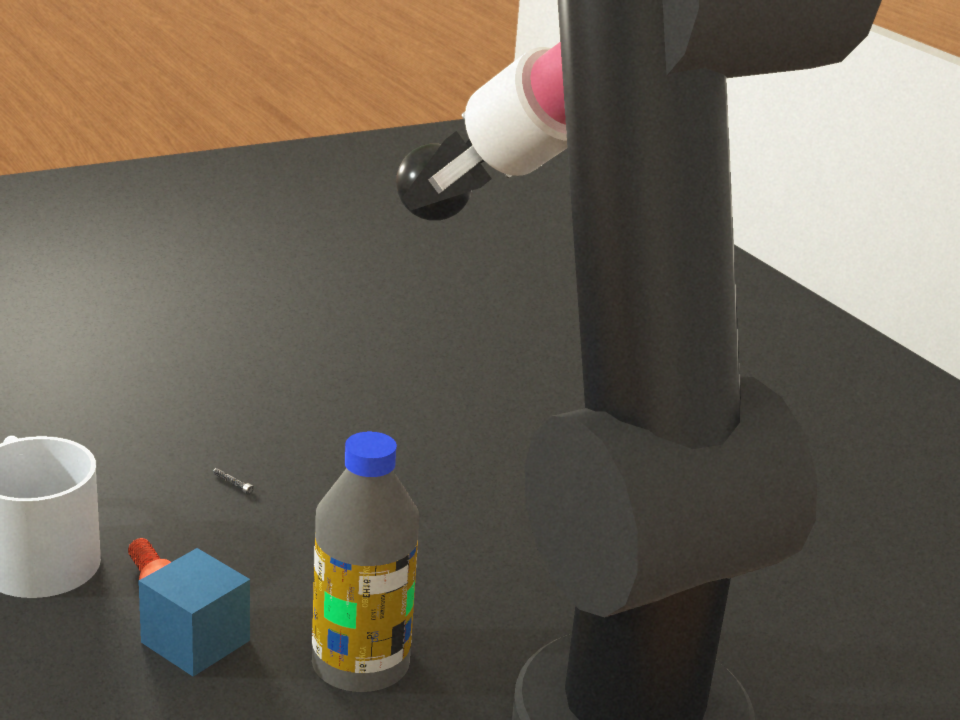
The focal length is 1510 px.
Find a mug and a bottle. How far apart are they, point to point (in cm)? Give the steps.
Mug: pixel (47, 527), depth ≈ 97.2 cm
Bottle: pixel (364, 571), depth ≈ 89.3 cm
Offset across the image ≈ 21.1 cm
Depth offset = 97.2 - 89.3 = 7.9 cm
Distance = √(offset across the image² + depth offset²) = √(21.1² + 7.9²) = 22.5 cm
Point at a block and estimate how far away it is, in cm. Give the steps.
Location: (194, 611)
Edges: (143, 643), (246, 577)
Apparent size = √((246 - 143)² + (643 - 577)²) = 122 px
Real size ≈ 8.0 cm
Depth = focal length · real size / apparent size = 1510 · 8.0 / 122 = 99.0 cm
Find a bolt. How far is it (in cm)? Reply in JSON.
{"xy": [234, 481], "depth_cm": 112.5}
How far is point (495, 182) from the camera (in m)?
1.72
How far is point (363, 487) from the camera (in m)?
0.89
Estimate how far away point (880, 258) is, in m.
1.43
